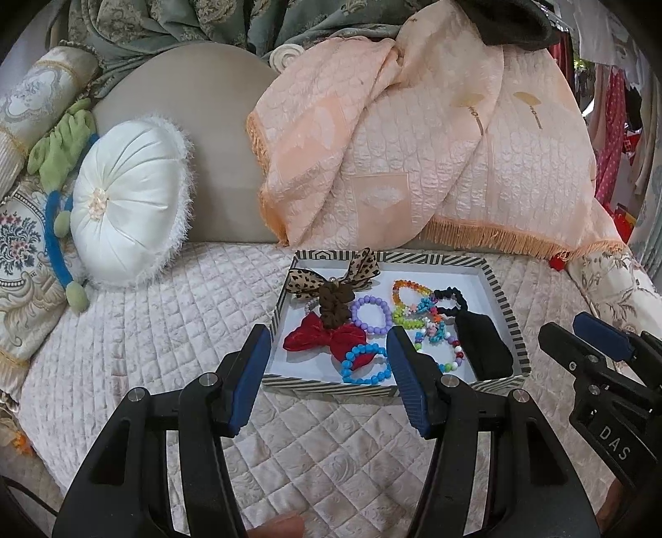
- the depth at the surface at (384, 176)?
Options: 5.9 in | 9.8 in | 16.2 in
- 16.2 in
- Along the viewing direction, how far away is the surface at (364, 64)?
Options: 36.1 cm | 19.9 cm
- 36.1 cm
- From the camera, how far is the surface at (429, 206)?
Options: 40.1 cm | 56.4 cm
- 40.1 cm
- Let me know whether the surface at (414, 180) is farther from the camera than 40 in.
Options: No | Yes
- No
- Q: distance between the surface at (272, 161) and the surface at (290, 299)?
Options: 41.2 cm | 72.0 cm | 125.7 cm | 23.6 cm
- 23.6 cm
